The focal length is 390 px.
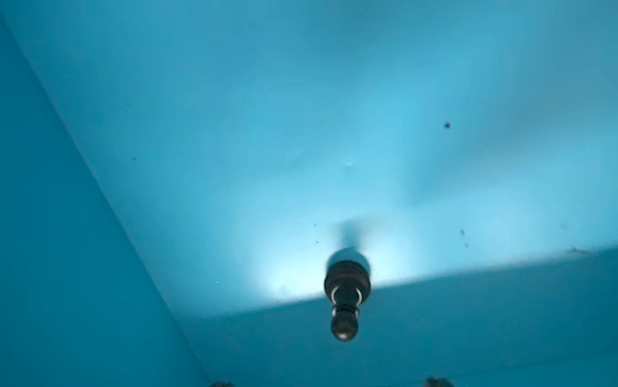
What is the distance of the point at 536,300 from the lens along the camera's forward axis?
5.00 inches

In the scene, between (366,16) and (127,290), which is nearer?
(366,16)

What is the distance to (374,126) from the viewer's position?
0.359ft

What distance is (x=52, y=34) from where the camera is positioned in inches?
4.41

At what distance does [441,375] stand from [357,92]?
106 mm

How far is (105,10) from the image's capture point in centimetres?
10.7

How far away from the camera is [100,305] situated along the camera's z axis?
0.403 ft

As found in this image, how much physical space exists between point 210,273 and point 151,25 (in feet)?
0.26

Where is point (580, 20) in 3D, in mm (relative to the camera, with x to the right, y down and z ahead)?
(66, -39, 90)

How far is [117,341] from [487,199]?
0.396 feet

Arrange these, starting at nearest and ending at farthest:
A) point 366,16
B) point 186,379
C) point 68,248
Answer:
1. point 366,16
2. point 68,248
3. point 186,379

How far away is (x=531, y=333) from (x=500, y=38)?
0.314 ft

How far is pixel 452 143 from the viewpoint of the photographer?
0.11 m

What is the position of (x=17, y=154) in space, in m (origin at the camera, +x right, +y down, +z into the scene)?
(-0.078, -0.010, 0.109)

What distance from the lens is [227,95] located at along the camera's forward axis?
0.367 feet

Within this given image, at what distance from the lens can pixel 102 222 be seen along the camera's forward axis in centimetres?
13.1

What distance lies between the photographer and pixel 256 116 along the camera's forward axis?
0.11 m

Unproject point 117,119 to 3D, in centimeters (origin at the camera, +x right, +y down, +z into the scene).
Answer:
(-5.8, -2.1, 12.1)

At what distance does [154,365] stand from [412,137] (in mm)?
112

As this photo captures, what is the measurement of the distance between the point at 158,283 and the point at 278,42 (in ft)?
0.31

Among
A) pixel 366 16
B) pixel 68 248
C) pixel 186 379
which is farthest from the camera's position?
pixel 186 379

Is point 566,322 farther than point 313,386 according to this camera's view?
No

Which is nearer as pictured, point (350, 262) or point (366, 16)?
point (366, 16)
